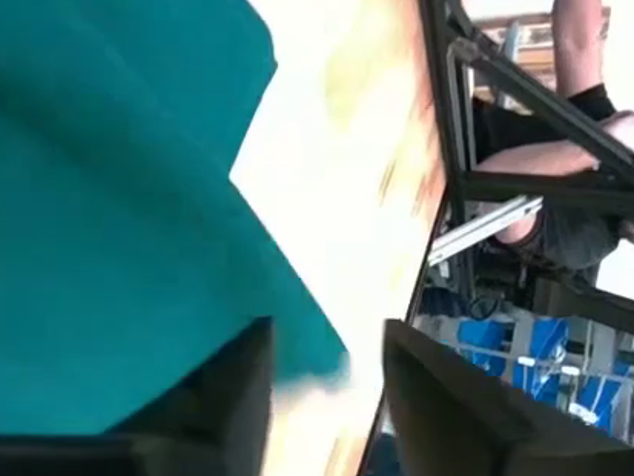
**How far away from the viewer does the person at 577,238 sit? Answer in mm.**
About 765 mm.

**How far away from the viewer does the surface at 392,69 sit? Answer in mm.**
About 425 mm.

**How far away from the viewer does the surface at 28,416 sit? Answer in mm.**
About 154 mm.

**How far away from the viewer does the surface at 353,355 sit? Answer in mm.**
About 429 mm.

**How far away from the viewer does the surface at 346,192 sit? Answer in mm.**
About 369 mm.

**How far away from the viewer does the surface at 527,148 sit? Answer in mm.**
About 637 mm.

